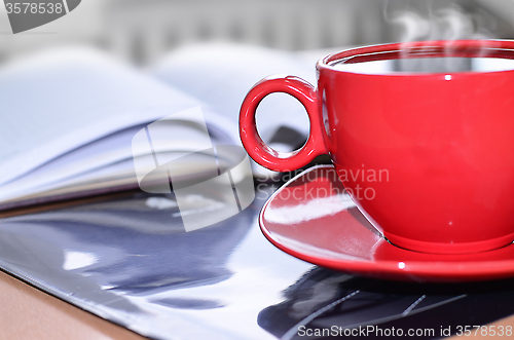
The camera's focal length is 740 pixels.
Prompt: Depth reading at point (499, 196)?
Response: 23.9 cm

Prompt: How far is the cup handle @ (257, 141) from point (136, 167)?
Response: 8.2 cm

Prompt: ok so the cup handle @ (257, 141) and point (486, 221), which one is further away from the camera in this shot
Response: the cup handle @ (257, 141)

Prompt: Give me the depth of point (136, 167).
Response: 33.9 cm

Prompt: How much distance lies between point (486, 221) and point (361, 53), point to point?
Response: 7.7 cm

